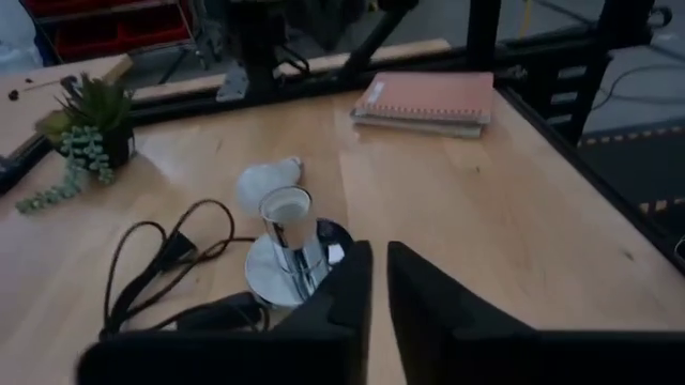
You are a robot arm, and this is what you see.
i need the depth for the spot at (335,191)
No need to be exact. approx. 39cm
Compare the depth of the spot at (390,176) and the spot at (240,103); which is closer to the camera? the spot at (390,176)
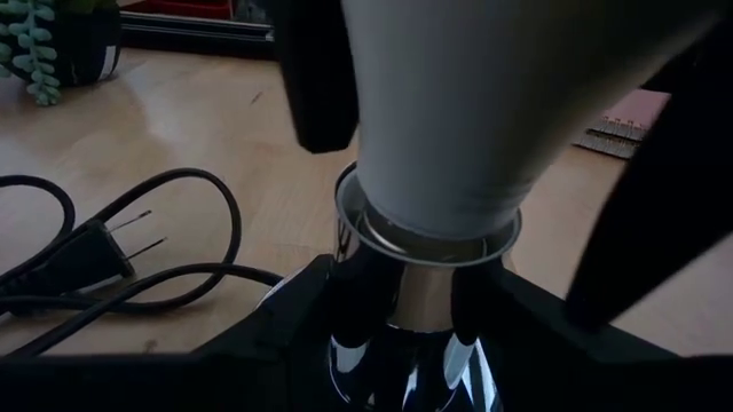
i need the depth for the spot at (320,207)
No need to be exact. approx. 20cm
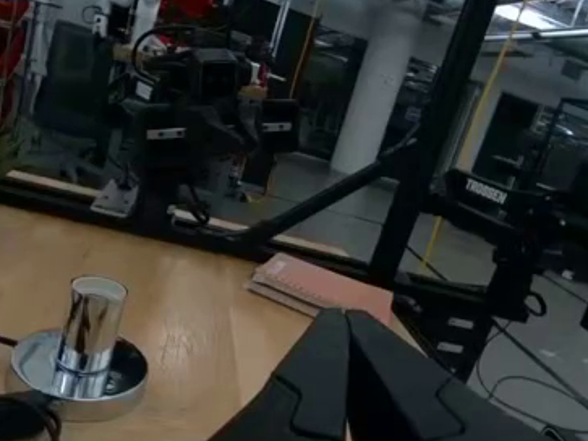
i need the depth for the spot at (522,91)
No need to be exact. approx. 475cm
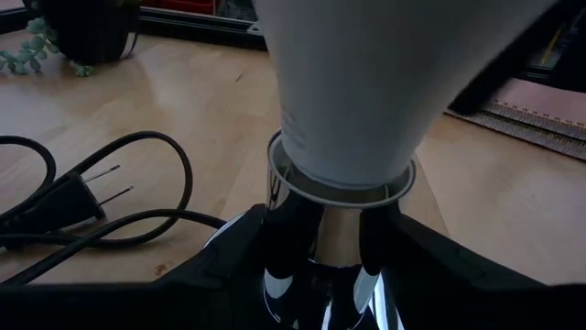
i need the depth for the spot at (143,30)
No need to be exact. approx. 40cm
